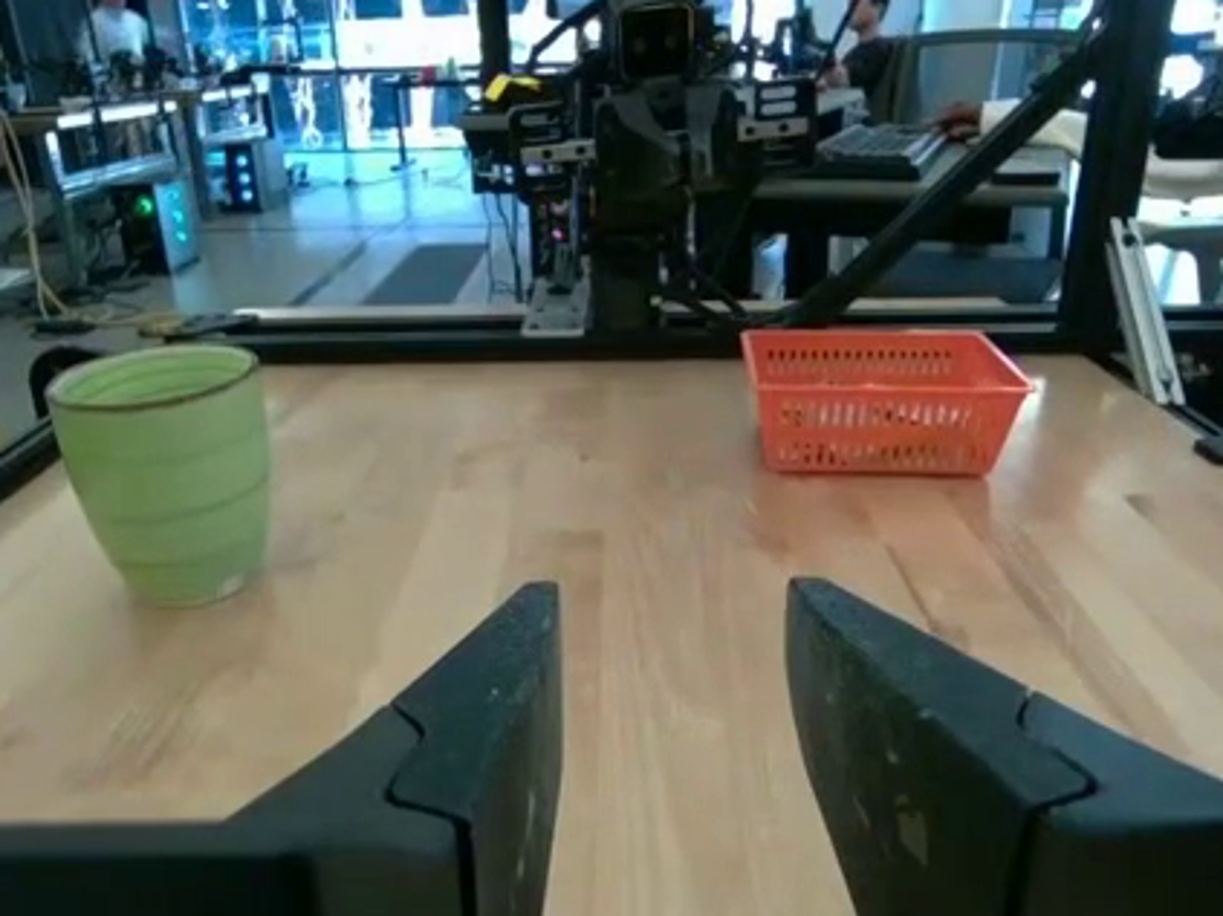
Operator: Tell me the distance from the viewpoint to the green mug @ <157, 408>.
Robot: 14.8 in
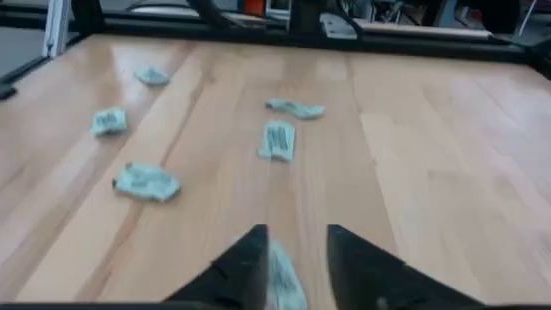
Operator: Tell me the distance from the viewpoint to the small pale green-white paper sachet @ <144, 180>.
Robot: 10.1 in
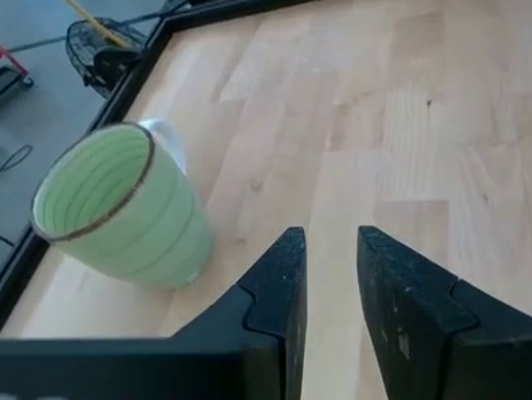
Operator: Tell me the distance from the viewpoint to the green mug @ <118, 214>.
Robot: 9.2 in
